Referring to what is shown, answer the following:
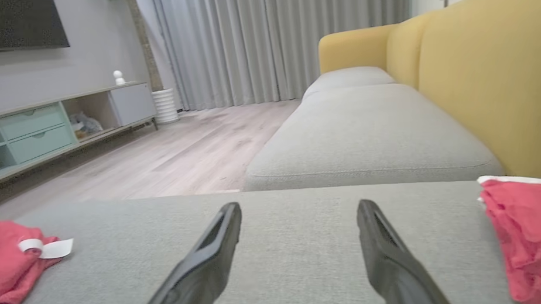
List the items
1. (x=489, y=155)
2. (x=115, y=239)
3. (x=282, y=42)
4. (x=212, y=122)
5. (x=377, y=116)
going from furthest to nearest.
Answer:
(x=282, y=42)
(x=212, y=122)
(x=377, y=116)
(x=489, y=155)
(x=115, y=239)

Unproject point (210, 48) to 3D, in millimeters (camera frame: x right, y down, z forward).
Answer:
(-724, -1250, 3778)

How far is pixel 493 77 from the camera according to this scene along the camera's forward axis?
0.63 meters

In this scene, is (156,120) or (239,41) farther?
(239,41)

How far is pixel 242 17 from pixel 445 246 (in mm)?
3738

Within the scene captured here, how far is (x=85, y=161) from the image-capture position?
92.66 inches

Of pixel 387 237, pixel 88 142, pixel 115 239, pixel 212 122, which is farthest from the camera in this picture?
pixel 212 122

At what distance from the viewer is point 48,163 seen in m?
2.48

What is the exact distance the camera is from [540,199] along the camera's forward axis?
24.1 centimetres

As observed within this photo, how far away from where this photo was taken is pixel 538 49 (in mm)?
475

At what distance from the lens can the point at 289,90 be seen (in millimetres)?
3701

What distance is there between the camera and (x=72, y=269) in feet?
1.08

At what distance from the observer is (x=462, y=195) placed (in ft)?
1.13

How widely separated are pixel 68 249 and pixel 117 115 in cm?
253.9

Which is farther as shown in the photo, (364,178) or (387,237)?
(364,178)

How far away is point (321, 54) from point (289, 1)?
1020 millimetres

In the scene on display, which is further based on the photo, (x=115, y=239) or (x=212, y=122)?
(x=212, y=122)

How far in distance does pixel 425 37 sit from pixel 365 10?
2.17 metres

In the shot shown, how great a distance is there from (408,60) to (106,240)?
5.447ft

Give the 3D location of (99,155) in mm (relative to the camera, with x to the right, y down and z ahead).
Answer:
(-1388, 39, 2467)

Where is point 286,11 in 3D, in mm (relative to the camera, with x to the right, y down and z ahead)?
(190, -1573, 3445)

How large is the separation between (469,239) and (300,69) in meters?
3.51

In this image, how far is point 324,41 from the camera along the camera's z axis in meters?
2.74
